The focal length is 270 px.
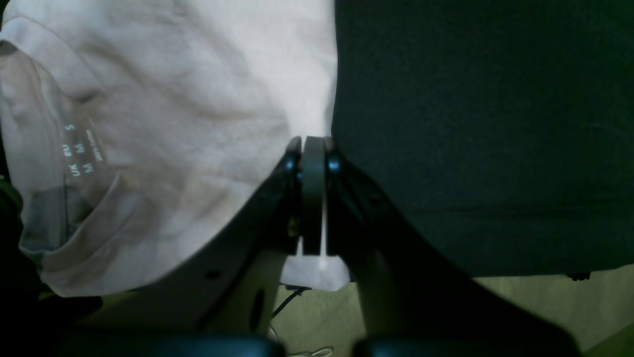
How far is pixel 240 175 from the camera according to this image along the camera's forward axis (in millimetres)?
183

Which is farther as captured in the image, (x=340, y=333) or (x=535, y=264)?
(x=340, y=333)

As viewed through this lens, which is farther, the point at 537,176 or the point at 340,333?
the point at 340,333

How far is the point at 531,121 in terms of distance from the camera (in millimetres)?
184

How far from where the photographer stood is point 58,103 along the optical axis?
0.576ft

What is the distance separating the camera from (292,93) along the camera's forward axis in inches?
7.15

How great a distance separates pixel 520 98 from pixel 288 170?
7.01 inches

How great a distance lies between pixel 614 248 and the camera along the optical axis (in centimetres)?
20.4

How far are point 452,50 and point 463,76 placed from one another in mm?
18

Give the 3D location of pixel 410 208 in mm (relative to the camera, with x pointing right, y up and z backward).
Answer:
(69, -22, -201)

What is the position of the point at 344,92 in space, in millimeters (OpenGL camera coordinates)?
(18, 58, -184)

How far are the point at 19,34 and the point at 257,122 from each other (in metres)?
0.154

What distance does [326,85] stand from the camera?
182 mm

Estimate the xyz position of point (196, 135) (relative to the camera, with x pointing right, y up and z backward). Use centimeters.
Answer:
(-8.0, 2.9, -18.0)

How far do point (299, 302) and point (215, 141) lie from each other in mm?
931

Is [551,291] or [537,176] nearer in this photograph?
[537,176]

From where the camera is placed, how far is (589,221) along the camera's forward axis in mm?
199

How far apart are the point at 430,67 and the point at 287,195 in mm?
146

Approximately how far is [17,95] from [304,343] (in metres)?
1.094

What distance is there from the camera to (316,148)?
102 millimetres

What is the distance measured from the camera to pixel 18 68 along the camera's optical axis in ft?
0.564
